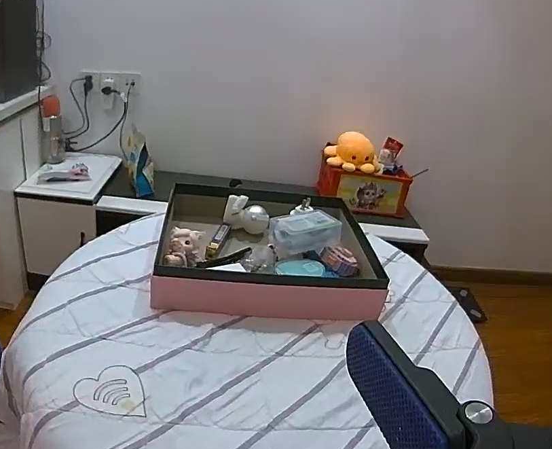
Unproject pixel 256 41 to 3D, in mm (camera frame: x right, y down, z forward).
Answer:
(-49, -666, 1441)

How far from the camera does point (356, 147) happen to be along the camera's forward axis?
145.3 centimetres

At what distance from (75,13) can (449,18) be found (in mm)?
1485

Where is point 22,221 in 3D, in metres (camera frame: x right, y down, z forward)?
(-0.874, -0.003, 1.267)

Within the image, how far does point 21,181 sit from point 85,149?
347 millimetres

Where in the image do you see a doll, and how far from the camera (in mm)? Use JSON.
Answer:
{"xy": [185, 243], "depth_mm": 523}

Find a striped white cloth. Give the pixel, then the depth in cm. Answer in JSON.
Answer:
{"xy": [213, 409], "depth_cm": 34.9}

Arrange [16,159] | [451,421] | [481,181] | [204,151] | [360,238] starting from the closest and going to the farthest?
[451,421], [360,238], [16,159], [204,151], [481,181]

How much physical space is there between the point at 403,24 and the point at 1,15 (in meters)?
1.457

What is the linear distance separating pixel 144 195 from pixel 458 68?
1362 mm

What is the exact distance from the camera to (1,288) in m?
1.231

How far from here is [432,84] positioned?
5.169 ft

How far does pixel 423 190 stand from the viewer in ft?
5.842

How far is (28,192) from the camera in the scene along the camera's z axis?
4.014 feet

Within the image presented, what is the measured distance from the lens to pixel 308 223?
22.26 inches

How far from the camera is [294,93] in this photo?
154.4 cm

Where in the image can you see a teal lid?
[303, 267]

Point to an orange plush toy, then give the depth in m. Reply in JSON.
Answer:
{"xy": [356, 153], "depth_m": 1.456}

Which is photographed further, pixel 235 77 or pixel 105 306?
pixel 235 77

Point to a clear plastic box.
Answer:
[306,229]

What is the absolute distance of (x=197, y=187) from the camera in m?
0.645
